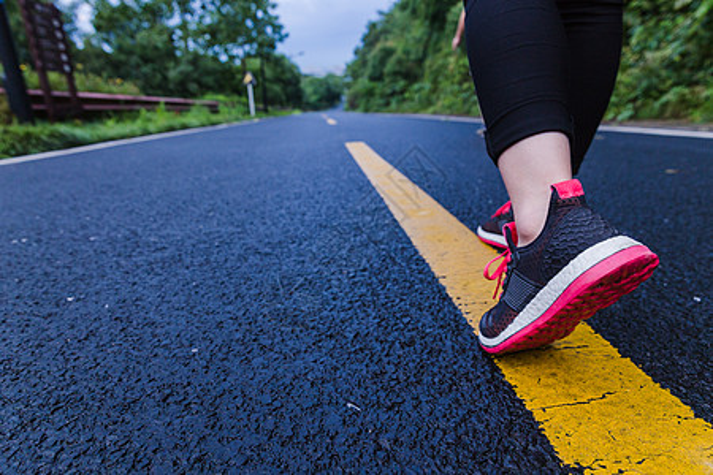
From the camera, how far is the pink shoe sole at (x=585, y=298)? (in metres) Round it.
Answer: 0.49
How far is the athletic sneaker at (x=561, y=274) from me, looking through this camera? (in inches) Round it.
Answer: 20
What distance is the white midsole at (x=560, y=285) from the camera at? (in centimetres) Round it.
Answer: 50
